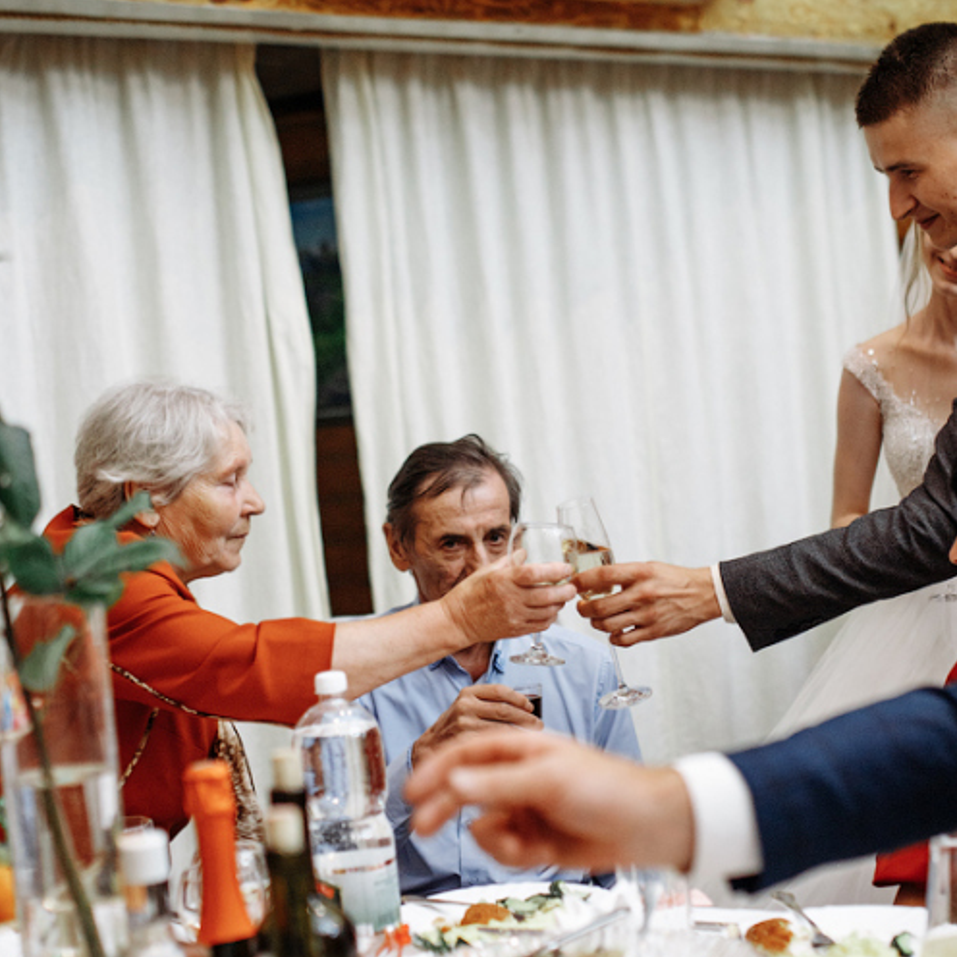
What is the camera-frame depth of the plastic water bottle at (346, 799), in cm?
212.1
